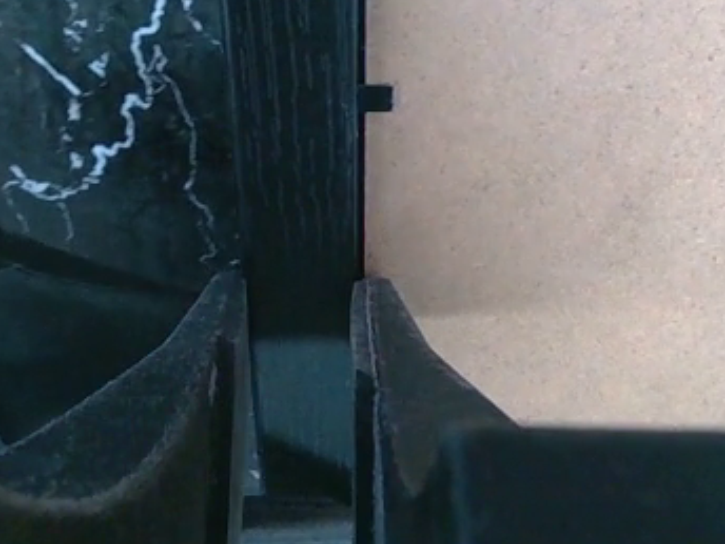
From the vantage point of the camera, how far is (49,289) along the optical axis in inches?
7.45

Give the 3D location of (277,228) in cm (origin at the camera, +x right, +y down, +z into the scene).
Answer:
(-1.4, -0.7, 14.9)

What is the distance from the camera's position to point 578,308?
0.782ft

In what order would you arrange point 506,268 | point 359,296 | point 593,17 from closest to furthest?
point 359,296, point 593,17, point 506,268

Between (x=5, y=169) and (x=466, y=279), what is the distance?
4.88 inches

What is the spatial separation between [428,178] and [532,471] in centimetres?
18.8

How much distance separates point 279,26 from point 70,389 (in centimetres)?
10.8

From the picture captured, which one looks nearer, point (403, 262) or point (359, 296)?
point (359, 296)

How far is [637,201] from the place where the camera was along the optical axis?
0.702 ft

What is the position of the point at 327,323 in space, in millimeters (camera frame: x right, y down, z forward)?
(-6, 8, 157)

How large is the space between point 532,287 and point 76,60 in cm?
12.6

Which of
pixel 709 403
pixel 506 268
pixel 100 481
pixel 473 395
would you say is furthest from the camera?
pixel 709 403

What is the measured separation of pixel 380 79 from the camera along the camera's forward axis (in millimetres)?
204

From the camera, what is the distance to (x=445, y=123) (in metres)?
0.209

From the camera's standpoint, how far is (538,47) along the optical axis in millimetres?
195

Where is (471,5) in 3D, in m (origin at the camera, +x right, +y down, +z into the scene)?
(0.023, -0.057, 0.191)

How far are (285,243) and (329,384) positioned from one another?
0.094 ft

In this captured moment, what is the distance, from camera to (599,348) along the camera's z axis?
0.809 ft

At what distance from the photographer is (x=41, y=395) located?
0.203m

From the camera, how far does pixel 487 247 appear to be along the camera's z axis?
22.9 centimetres

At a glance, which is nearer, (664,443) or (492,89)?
(664,443)

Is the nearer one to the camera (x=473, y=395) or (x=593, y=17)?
(x=473, y=395)

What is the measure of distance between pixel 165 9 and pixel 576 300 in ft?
0.408
